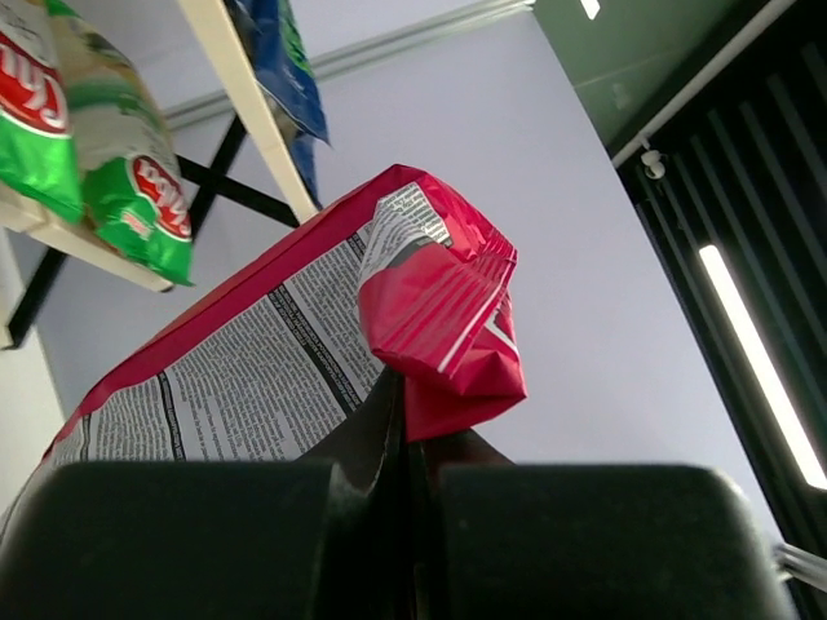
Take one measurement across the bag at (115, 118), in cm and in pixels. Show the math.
True size ~ 24.5 cm
Edges: (95, 30), (151, 269)
Apparent size = sqrt((151 - 95)**2 + (269 - 30)**2) = 245 px
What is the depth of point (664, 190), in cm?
243.0
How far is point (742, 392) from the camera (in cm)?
238.5
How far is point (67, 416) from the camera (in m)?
0.716
